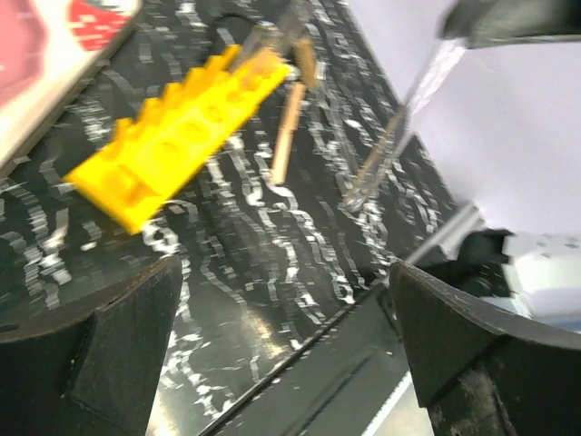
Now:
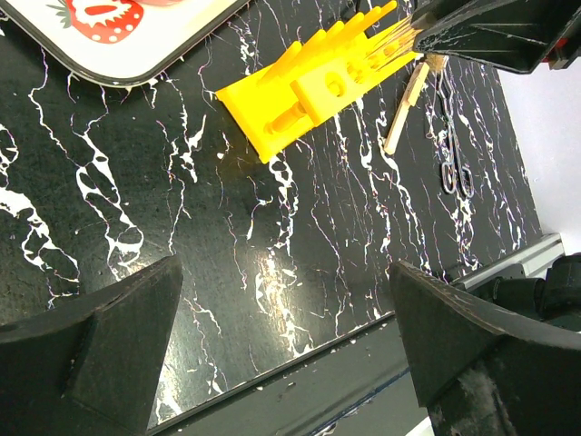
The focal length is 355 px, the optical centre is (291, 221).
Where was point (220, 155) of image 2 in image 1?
[84, 247]
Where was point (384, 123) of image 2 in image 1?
[269, 154]
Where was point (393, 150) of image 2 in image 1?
[281, 178]
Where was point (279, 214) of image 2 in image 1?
hidden
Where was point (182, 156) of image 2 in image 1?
[41, 262]
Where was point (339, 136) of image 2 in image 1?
[217, 184]
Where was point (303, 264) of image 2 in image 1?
[205, 324]
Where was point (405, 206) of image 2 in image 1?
[304, 229]
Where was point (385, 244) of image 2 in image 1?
[292, 274]
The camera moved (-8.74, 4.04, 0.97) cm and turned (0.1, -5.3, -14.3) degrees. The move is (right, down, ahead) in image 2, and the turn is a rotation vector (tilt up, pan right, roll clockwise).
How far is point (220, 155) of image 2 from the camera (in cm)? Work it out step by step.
Match in image 1: (84, 247)
Lens distortion: small
Corrected for the turn = (84, 247) rotated by (-0.1, 5.3, 14.3) degrees = (126, 201)
Disparity in x = 126 - 220 = -94 px
Pixels from centre = 126 - 291 = -165 px
Depth = (focal length × move right - pixels from centre × move ahead) / disparity = (355 × (-8.74) - (-165) × 0.97) / (-94) = (-3102.7 - (-160.05)) / (-94) = -2942.65 / (-94) = 31.3 cm
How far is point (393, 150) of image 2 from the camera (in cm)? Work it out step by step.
Match in image 1: (281, 178)
Lens distortion: small
Corrected for the turn = (281, 178) rotated by (-0.1, 5.3, 14.3) degrees = (324, 181)
Disparity in x = 324 - 393 = -69 px
Pixels from centre = 324 - 291 = 33 px
Depth = (focal length × move right - pixels from centre × move ahead) / disparity = (355 × (-8.74) - 33 × 0.97) / (-69) = (-3102.7 - 32.01) / (-69) = -3134.71 / (-69) = 45.4 cm
